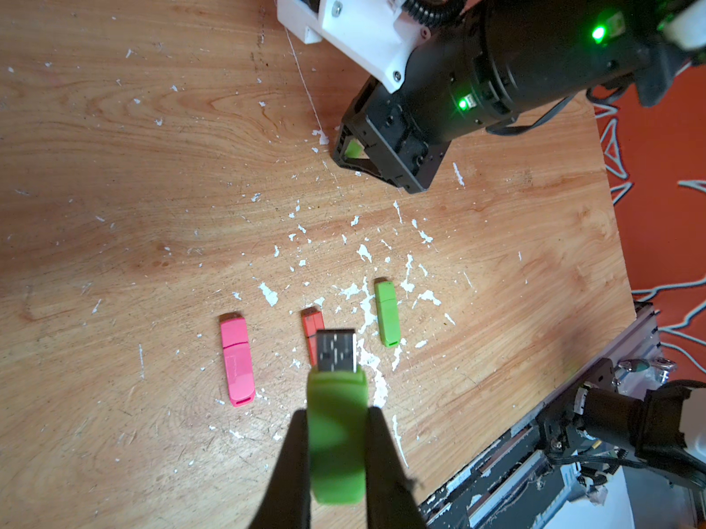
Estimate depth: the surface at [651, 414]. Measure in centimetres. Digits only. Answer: 37.6
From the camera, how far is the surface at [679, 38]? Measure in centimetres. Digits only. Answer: 11.5
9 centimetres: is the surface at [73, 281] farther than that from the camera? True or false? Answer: true
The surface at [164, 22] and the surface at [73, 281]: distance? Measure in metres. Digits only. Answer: 0.184
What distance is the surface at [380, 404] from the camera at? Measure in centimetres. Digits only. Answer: 28.5
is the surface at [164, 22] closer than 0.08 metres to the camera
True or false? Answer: false
